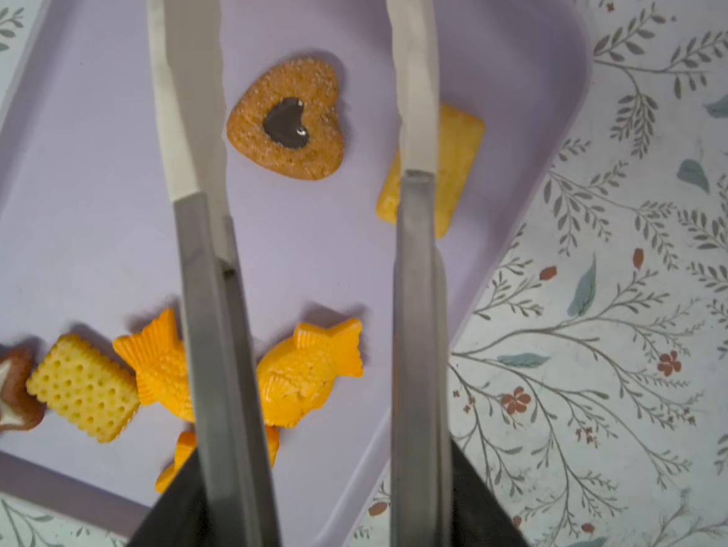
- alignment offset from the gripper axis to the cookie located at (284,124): Left by 2.1 centimeters, up by 4.0 centimeters
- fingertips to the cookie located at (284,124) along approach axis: 11.8 centimeters
